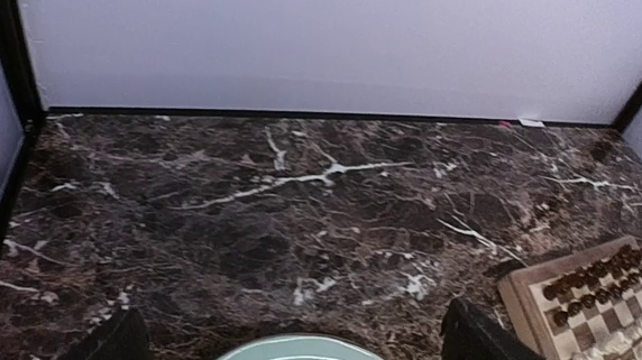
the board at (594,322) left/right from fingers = right 33.2 centimeters
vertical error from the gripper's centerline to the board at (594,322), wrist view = down 22.3 centimeters
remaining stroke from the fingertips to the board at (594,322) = 11.7 centimeters
